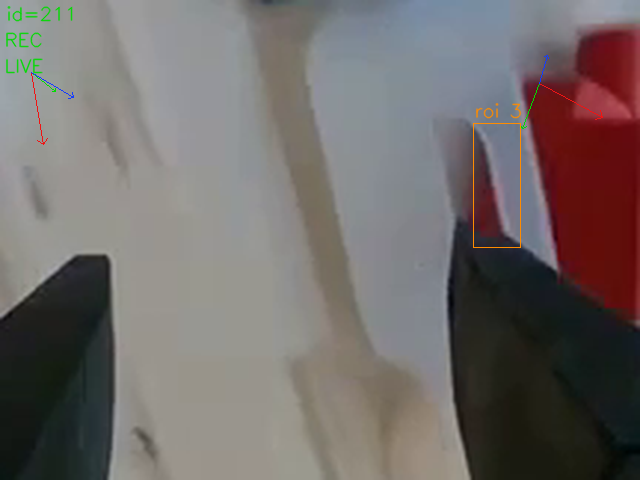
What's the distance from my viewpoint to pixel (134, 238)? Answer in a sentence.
The distance between the lens and pixel (134, 238) is 10.4 inches.
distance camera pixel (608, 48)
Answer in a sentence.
Pixel (608, 48) has a depth from the camera of 14.0 inches.
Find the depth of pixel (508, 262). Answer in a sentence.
Pixel (508, 262) lies at roughly 4.2 inches from the camera.
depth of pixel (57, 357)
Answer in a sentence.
The estimated depth of pixel (57, 357) from the camera is 3.0 inches.
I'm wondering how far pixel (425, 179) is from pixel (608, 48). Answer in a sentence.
The 3D distance between pixel (608, 48) and pixel (425, 179) comes to 4.6 inches.
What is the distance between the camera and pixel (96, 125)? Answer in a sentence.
Relative to the camera, pixel (96, 125) sits at a depth of 9.9 inches.
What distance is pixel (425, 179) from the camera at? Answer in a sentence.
Pixel (425, 179) has a depth from the camera of 11.0 inches.
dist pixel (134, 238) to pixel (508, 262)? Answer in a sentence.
The real-world distance between pixel (134, 238) and pixel (508, 262) is approximately 6.7 inches.
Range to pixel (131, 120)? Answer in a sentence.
Looking through the camera, pixel (131, 120) is about 10.2 inches away.
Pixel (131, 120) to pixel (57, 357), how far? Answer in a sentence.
The vector from pixel (131, 120) to pixel (57, 357) has a length of 7.5 inches.
